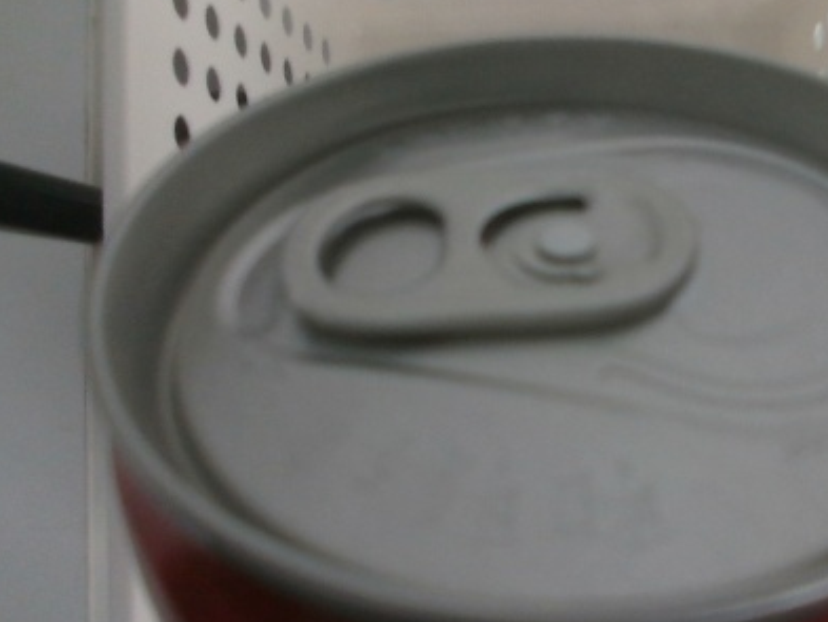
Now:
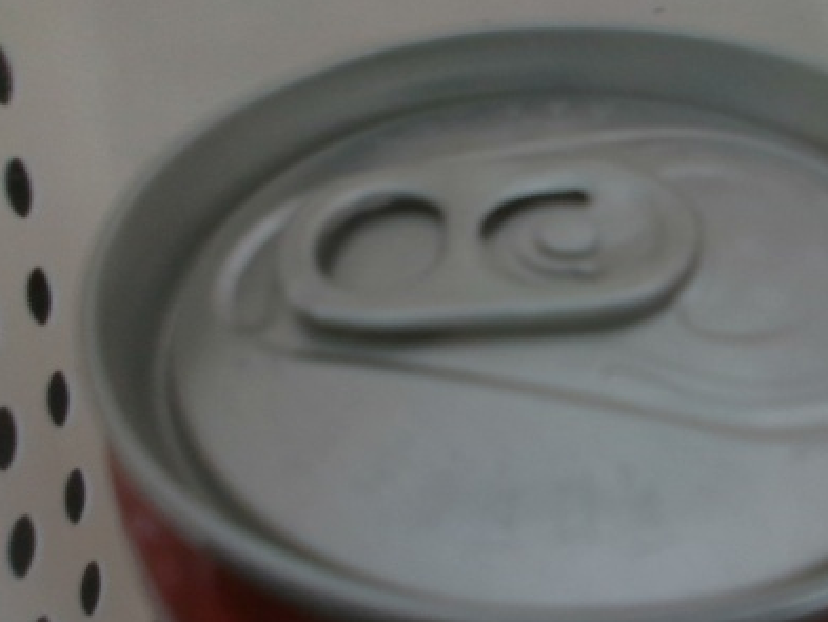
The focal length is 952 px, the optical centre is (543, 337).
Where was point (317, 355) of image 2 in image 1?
moved
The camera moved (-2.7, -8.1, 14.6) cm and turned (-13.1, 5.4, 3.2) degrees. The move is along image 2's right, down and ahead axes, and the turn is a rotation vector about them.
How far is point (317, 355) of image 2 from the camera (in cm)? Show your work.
In image 1: it moved, so can't triangulate
Depth by eye ~ 15.2 cm
